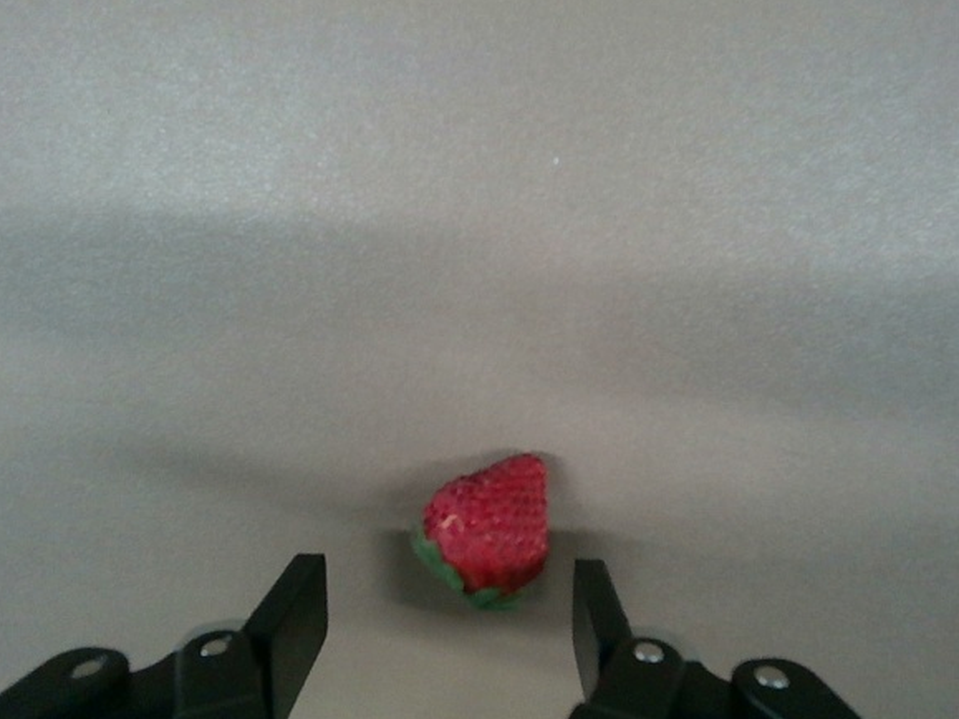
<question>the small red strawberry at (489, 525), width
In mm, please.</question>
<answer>about 30 mm</answer>
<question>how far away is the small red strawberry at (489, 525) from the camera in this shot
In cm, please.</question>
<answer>about 14.0 cm</answer>
